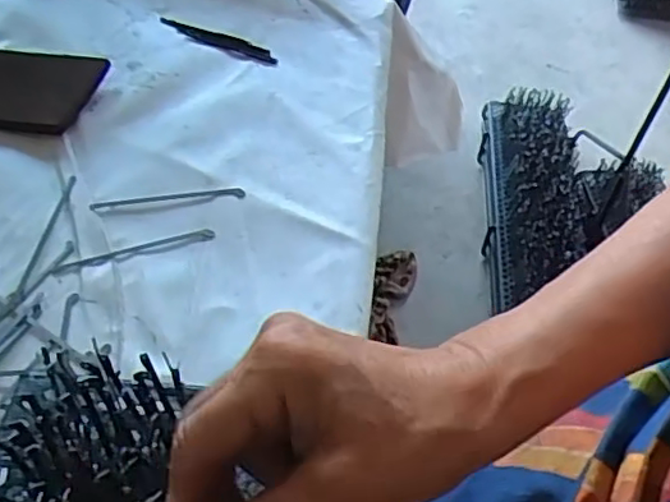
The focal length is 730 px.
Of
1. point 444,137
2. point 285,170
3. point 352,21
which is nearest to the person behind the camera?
point 285,170

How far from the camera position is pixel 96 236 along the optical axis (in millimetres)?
532

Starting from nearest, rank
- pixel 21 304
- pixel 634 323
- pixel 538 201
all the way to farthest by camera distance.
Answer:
1. pixel 634 323
2. pixel 21 304
3. pixel 538 201

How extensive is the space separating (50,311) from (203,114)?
207mm

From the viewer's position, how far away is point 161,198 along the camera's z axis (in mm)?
552

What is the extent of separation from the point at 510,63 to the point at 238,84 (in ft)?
3.500

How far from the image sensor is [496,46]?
1.598 m

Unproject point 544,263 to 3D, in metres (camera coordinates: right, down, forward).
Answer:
(0.306, 0.019, 1.049)

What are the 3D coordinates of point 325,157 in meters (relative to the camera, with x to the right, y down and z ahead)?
(-0.008, -0.075, 0.582)

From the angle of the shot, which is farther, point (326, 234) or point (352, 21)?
point (352, 21)

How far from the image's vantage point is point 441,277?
3.892 ft

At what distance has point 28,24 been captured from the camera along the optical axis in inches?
26.62

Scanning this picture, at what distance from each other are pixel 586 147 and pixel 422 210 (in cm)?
30.2

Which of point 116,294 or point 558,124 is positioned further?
point 558,124

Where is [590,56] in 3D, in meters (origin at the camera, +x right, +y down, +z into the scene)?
(0.568, -0.432, 1.576)

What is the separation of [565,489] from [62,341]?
0.320 metres

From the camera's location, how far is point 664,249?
29.4cm

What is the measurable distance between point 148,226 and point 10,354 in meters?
0.126

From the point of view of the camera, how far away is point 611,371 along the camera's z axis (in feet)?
0.913

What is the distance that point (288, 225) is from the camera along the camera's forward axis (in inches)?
21.12

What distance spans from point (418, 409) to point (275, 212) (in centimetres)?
31.8

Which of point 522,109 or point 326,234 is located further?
point 522,109

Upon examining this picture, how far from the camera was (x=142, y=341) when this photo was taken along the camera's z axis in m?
0.476
